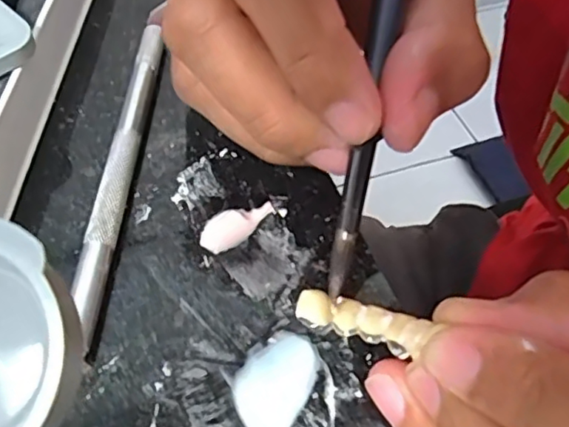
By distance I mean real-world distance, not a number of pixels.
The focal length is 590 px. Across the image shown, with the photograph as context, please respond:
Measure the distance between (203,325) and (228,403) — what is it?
0.067 feet

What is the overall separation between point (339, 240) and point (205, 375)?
4.5cm

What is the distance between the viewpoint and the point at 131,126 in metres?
0.17

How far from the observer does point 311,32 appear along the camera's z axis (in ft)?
0.39

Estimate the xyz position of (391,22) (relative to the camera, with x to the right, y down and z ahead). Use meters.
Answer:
(0.026, -0.047, 0.146)

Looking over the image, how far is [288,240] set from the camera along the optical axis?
163 mm

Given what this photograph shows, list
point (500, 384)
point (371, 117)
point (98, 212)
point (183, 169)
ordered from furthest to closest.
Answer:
point (183, 169), point (98, 212), point (371, 117), point (500, 384)

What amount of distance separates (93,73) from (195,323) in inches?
3.82

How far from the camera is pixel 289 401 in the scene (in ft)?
0.45

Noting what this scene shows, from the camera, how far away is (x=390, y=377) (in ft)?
0.44

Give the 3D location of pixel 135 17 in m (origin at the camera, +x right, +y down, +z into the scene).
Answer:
(-0.055, -0.072, 0.211)

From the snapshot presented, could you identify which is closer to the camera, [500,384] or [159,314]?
[500,384]

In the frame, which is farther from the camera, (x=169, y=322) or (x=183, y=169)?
(x=183, y=169)

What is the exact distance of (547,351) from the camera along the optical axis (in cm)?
10.3

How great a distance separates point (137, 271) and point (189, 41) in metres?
0.06

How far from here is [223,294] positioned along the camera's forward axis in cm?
15.1

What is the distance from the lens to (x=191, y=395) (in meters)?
0.14

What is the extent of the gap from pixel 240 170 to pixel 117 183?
3.7cm

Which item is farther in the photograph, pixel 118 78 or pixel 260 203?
pixel 118 78

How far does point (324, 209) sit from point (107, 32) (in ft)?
0.34

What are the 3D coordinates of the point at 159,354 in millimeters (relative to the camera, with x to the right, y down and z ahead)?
(-30, 34, 141)

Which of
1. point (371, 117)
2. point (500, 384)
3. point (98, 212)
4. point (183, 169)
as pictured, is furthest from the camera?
point (183, 169)

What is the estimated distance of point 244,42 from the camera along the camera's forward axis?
0.13 m
